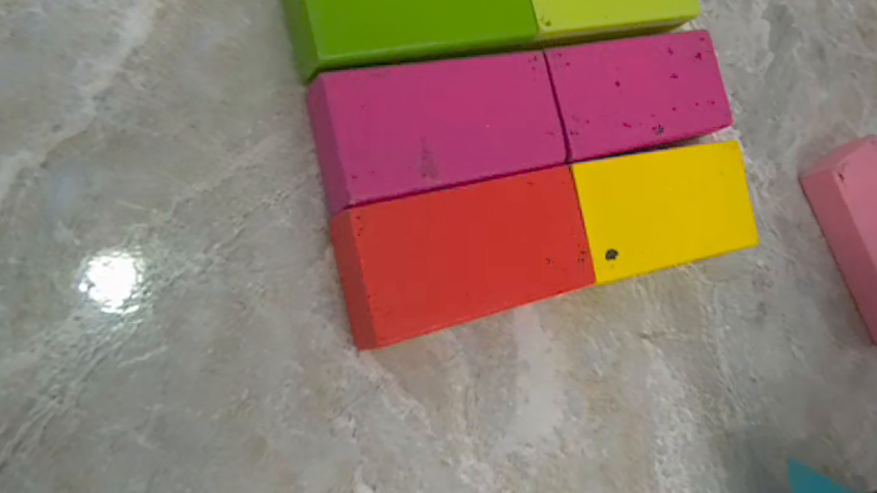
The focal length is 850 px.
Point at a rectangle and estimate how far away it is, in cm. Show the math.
Location: (461, 254)
Opposite edges: (342, 282), (582, 227)
Apparent size = sqrt((582 - 342)**2 + (282 - 227)**2) = 246 px
Real size ~ 6.1 cm
Distance = focal length * real size / apparent size = 850 * 6.1 / 246 = 21.1 cm
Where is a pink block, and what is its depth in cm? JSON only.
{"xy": [851, 185], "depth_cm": 27.5}
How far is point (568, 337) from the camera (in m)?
0.23
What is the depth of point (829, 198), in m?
0.28
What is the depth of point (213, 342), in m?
0.18
